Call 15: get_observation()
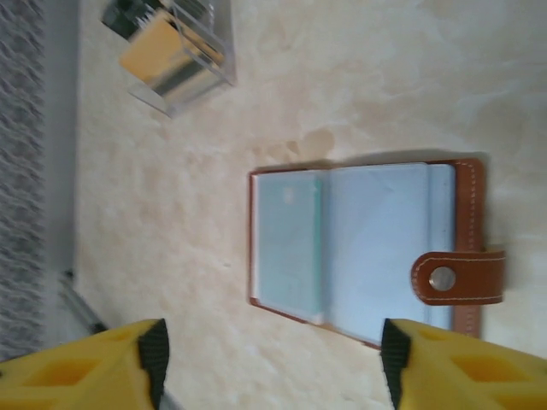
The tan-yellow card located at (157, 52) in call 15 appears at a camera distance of 280 mm.
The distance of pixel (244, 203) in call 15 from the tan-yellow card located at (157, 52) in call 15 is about 147 mm.
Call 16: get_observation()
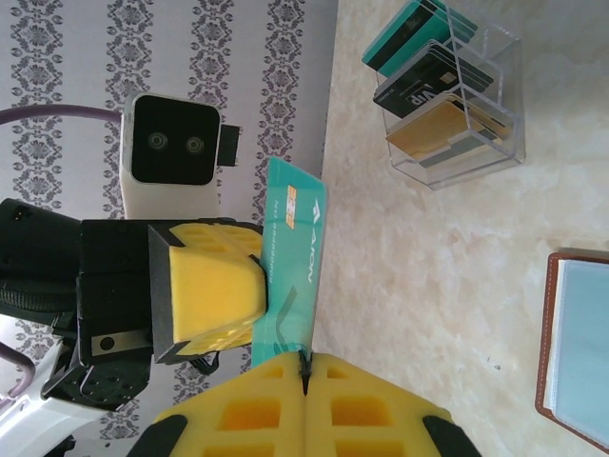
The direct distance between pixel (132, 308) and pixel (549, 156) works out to 266 mm.
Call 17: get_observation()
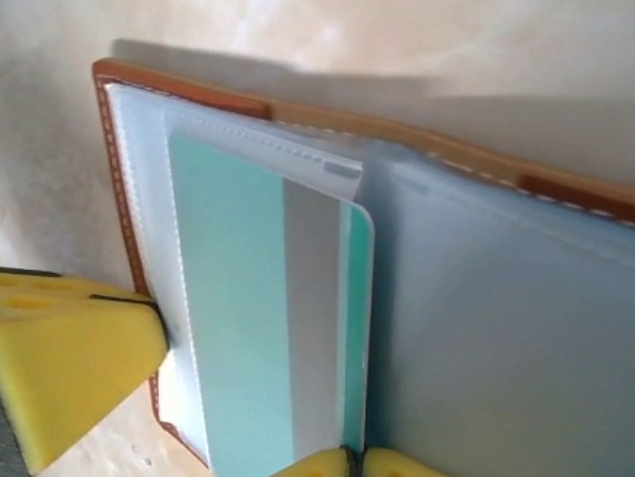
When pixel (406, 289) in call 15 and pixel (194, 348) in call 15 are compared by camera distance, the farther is pixel (194, 348) in call 15.
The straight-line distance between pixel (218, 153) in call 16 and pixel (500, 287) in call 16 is 224 mm.
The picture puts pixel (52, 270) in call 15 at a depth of 664 mm.
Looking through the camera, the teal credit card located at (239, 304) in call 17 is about 108 mm away.
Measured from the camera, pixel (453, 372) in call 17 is 75 mm away.
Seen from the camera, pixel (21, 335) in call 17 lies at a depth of 117 mm.
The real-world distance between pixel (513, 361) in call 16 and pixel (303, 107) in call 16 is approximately 596 mm.
